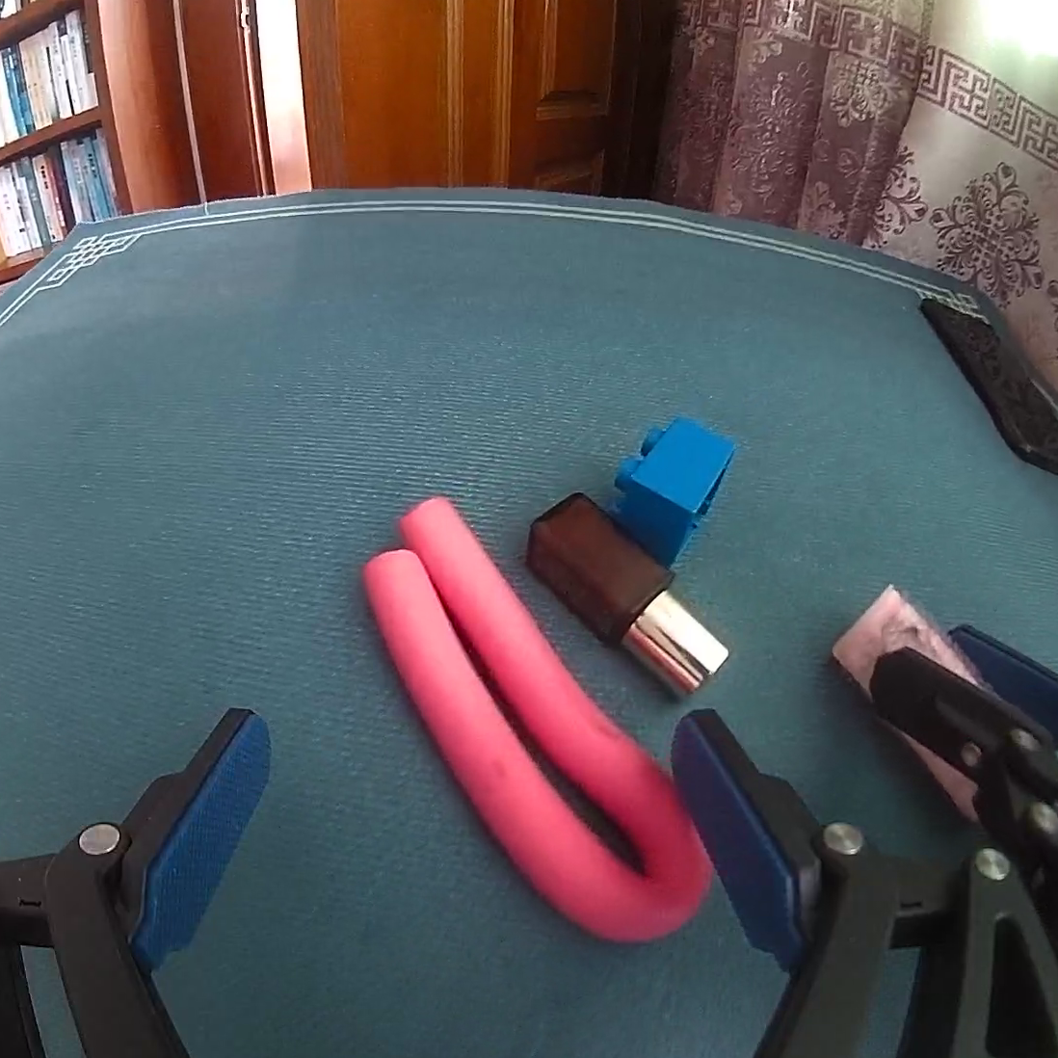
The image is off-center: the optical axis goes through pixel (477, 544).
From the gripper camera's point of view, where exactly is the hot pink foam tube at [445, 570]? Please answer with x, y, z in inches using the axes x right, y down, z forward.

(-0.2, 0.1, 5.5)

